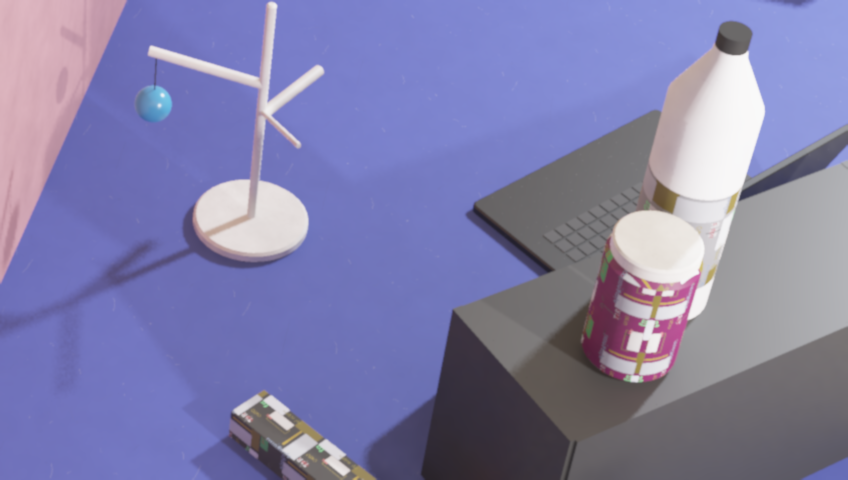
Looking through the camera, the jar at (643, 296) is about 1.79 metres away.
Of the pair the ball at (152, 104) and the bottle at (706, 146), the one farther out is the ball.
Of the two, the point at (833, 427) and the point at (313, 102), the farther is the point at (313, 102).
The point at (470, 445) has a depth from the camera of 1.96 metres.
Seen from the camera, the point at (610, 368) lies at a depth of 1.86 metres.
